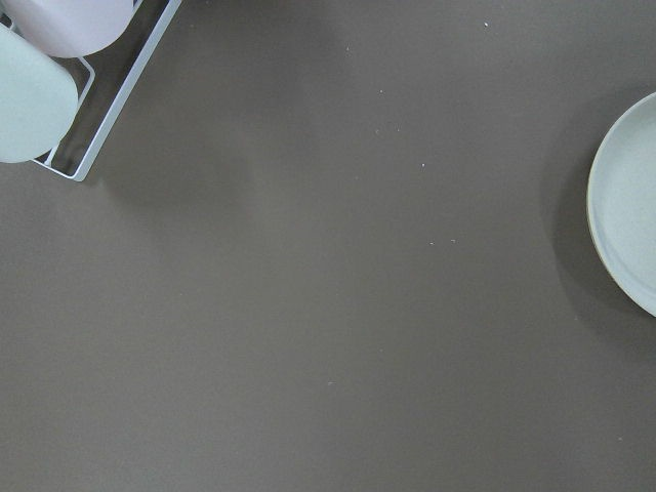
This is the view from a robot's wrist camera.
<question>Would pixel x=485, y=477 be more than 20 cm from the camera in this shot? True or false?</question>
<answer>True</answer>
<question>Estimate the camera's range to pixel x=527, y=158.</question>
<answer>Around 39.8 cm</answer>
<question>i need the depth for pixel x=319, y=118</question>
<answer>Around 39.6 cm</answer>
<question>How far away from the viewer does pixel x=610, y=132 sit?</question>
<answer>Around 37.4 cm</answer>
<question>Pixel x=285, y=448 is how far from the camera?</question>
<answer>Around 38.4 cm</answer>
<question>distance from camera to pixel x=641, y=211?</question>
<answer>Around 39.2 cm</answer>
